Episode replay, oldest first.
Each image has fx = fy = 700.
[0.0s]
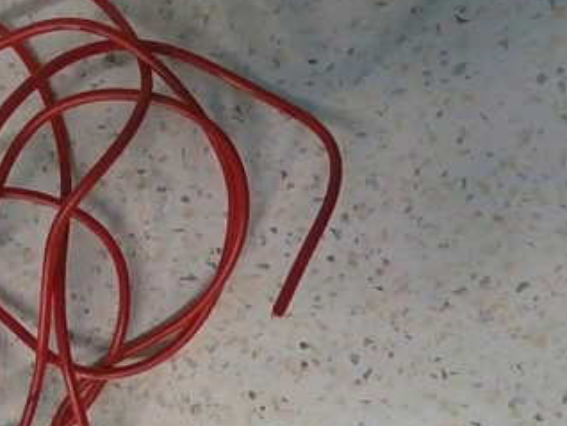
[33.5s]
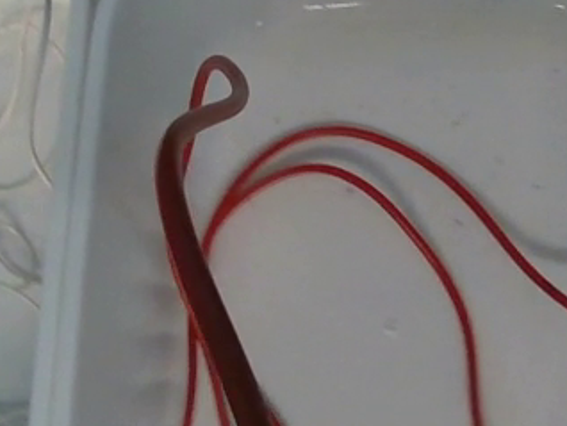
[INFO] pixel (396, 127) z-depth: 23 cm.
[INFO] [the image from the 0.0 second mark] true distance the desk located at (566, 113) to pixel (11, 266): 16 cm.
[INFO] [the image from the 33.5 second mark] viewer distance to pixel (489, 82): 23 cm.
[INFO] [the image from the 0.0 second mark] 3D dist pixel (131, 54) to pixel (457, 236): 11 cm.
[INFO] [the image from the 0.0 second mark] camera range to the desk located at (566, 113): 18 cm.
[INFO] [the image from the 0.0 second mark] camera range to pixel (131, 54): 20 cm.
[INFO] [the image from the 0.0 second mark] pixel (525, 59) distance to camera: 18 cm.
